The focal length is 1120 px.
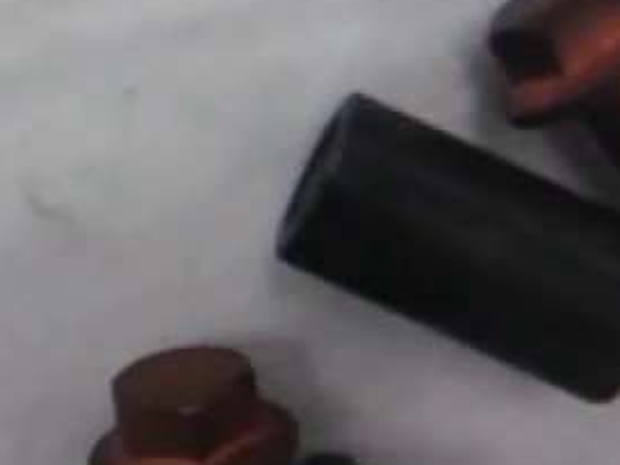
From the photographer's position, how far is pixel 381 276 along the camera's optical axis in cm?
10.3

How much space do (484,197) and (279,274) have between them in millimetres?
23

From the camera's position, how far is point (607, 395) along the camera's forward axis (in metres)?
0.106

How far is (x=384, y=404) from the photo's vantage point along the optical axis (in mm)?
116

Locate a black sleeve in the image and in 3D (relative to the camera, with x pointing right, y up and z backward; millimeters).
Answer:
[482,249], at (15, -1, -101)

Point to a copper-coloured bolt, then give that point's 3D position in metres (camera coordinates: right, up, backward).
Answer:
(194, 427), at (-0.010, -0.017, -0.098)

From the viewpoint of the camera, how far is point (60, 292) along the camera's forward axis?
11.2cm

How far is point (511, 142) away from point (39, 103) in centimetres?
4.7

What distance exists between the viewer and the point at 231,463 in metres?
0.100

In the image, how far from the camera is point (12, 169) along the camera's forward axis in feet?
0.357

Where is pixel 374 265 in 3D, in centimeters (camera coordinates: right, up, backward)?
(0.6, -0.3, -10.2)

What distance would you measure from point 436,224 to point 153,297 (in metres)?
0.031

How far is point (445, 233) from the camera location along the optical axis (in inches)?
3.95

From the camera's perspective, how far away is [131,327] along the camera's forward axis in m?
0.113

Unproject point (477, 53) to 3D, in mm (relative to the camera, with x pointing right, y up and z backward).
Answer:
(16, 17, -109)
